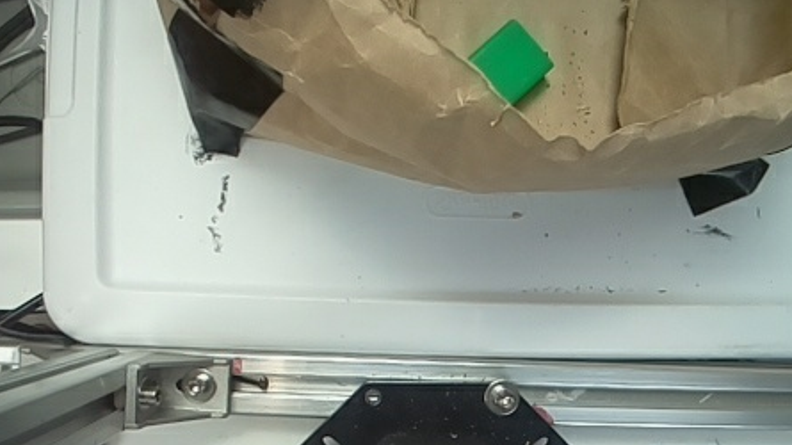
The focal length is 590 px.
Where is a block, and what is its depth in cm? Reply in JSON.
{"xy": [513, 57], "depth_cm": 26.9}
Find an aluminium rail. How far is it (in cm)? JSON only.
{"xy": [550, 394], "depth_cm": 28.6}
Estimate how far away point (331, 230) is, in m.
0.29
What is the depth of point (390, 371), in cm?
28.6
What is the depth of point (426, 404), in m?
0.28
